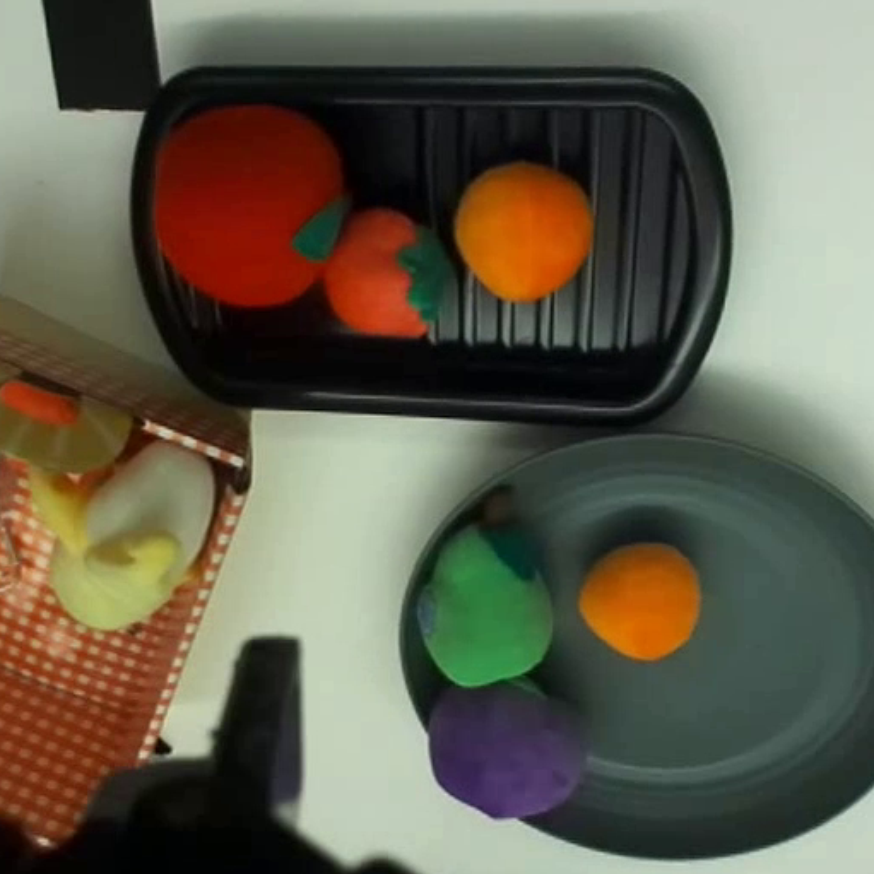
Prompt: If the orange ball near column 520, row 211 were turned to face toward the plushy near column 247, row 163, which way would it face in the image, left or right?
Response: left

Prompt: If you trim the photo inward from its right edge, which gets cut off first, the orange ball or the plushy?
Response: the orange ball

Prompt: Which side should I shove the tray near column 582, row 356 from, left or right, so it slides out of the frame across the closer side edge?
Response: left

